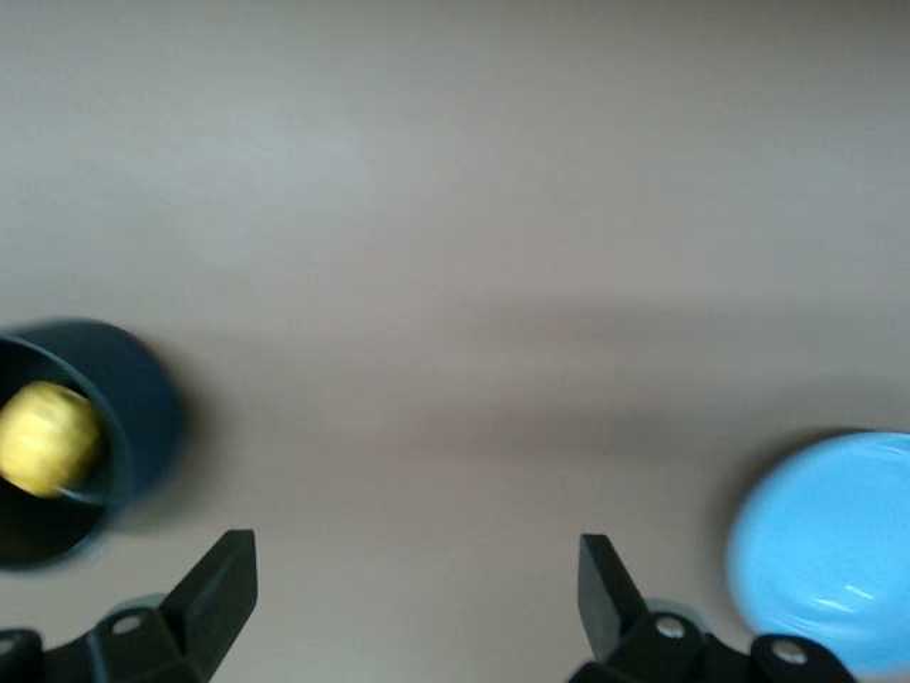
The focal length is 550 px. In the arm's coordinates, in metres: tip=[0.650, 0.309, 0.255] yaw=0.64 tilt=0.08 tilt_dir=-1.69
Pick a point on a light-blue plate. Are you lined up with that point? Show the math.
Light-blue plate: at (819, 539)
Going straight down, the gripper lands at: (460, 363)
Offset right in the image ≈ 0.281 m
Offset up in the image ≈ -0.141 m
Image right, in the arm's axes = (cos(yaw), sin(yaw)) = (cos(0.64), sin(0.64)) = (0.802, 0.597)
Image up, in the arm's axes = (-sin(yaw), cos(yaw)) = (-0.597, 0.802)
Move = offset right × image right + offset up × image up = 0.281 × (0.802, 0.597) + (-0.141) × (-0.597, 0.802) = (0.310, 0.055) m
Goal = tip + move = (0.650, 0.309) + (0.310, 0.055) = (0.960, 0.364) m
Length of the move = √(0.310² + 0.055²) = 0.315 m
Lined up (within 0.02 m)? 0.315 ≥ 0.02, so no
